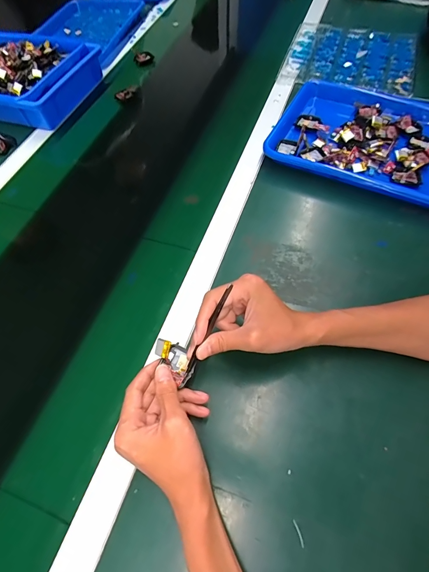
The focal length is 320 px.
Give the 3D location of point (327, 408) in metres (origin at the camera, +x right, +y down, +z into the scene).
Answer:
(0.131, 0.142, 0.369)

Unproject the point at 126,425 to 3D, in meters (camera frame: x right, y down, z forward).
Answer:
(-0.084, 0.132, 0.294)

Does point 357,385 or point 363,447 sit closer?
point 363,447

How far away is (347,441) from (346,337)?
0.114m

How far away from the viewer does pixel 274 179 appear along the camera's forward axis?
0.582 meters

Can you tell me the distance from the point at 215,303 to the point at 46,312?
71.2cm

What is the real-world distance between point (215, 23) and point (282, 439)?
1.724 m

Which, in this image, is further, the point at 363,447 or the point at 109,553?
the point at 363,447

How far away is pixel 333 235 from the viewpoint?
500mm

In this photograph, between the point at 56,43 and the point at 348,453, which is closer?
the point at 348,453

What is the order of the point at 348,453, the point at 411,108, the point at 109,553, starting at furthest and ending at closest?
the point at 411,108
the point at 348,453
the point at 109,553

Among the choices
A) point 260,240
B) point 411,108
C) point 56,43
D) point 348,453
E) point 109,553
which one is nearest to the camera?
point 109,553

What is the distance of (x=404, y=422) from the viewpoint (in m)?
0.357

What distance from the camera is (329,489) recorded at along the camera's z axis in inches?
12.84

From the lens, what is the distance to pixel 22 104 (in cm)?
62.1

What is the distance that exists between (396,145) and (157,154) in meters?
1.525

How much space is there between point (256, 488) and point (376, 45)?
946mm

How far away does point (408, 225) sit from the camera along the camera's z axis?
506mm

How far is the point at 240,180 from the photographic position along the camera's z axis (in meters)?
0.851

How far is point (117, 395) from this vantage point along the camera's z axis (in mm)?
388

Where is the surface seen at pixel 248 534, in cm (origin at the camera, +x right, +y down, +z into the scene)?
(3.4, 24.5, 30.5)

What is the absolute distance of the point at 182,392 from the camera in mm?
344

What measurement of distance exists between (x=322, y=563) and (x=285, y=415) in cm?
13.5
